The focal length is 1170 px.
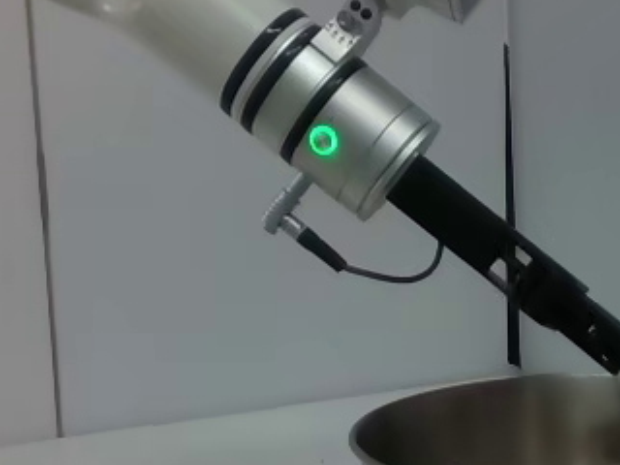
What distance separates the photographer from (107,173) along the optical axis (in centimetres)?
85.2

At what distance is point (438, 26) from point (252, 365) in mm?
318

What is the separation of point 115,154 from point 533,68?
0.348m

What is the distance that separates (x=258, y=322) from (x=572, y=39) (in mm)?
329

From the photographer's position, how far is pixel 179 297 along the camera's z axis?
0.879 meters

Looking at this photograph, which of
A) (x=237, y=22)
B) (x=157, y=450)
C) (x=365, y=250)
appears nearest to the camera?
(x=237, y=22)

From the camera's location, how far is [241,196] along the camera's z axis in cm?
89.7

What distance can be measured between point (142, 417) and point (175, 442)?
6.2 centimetres

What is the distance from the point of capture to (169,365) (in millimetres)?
879

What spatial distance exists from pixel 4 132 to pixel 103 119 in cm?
6.7

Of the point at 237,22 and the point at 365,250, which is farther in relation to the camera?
the point at 365,250

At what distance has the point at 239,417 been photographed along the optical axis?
88.6 centimetres

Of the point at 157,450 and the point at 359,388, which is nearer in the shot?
the point at 157,450

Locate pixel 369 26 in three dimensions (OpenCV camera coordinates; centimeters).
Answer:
(2.6, -9.0, 52.1)

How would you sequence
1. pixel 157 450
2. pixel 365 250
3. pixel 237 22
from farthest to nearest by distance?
pixel 365 250, pixel 157 450, pixel 237 22

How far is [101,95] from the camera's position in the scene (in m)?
0.847

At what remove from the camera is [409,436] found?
1.572 feet

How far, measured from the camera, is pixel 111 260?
856 millimetres

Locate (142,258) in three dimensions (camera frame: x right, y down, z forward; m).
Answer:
(-0.121, 0.019, 0.866)

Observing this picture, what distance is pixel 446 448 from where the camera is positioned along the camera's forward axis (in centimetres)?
49.4

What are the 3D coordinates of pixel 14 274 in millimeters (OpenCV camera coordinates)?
(-201, 29, 830)

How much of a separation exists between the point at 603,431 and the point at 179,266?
439 mm
